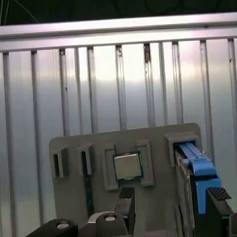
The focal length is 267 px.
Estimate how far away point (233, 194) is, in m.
0.372
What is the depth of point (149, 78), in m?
0.382
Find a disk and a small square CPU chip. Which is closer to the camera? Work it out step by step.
Disk: at (194, 173), depth ~ 20.9 cm
Small square CPU chip: at (127, 166), depth ~ 35.0 cm
Comparison: 20.9 < 35.0
Closer to the camera: disk
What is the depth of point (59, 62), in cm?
37.6
